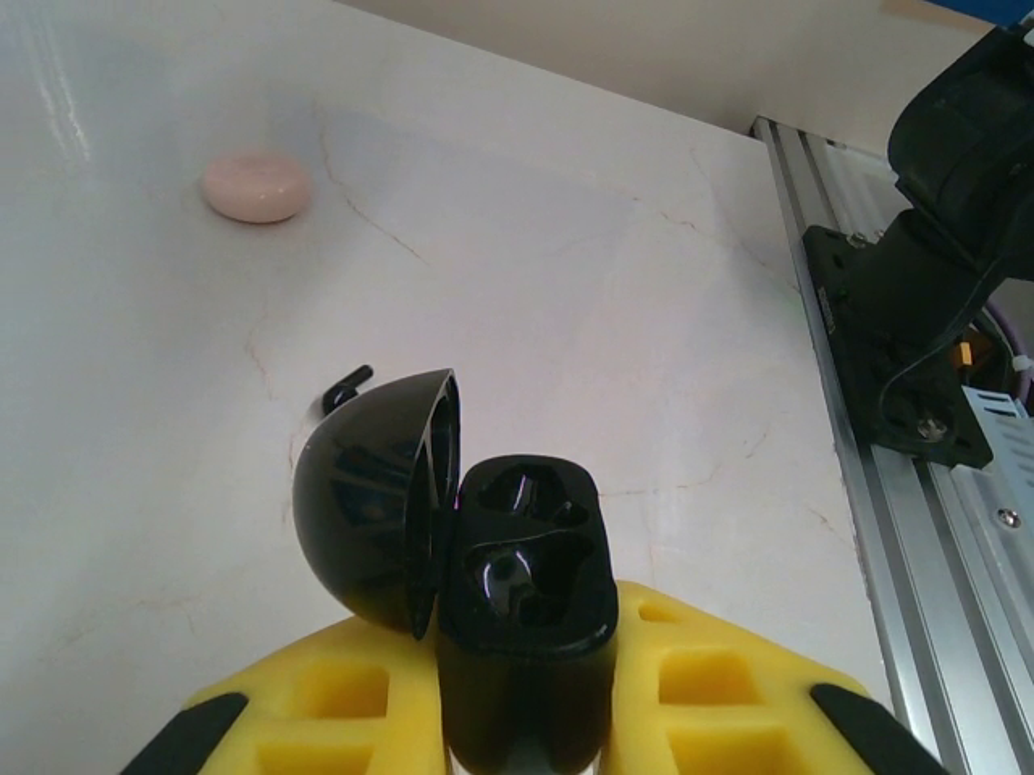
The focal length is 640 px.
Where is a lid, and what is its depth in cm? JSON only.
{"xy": [369, 504], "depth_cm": 6.4}
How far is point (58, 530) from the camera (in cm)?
19.1
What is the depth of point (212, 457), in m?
0.220
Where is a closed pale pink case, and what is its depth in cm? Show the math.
Location: (256, 186)
Endpoints: (201, 187), (312, 187)
Apparent size = 312 - 201 = 111 px
Real size ≈ 5.2 cm
Depth = focal length × real size / apparent size = 640 × 5.2 / 111 = 30.0 cm
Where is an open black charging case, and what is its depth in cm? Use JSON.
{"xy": [525, 598], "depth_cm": 7.7}
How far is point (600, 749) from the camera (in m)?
0.069
